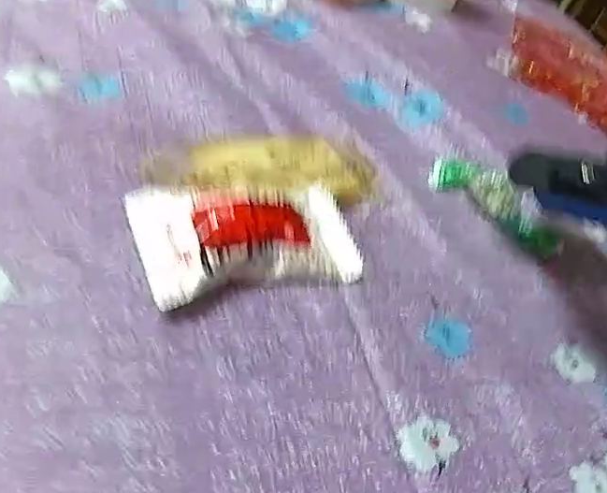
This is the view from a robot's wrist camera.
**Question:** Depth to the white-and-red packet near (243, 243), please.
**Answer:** 180 mm

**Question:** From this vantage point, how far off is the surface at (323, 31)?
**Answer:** 349 mm

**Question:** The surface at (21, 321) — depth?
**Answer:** 156 mm

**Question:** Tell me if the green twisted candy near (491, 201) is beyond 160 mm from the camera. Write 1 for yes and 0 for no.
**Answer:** 1

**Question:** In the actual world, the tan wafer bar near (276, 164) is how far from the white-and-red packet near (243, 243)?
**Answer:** 57 mm

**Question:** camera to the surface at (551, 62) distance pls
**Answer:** 467 mm

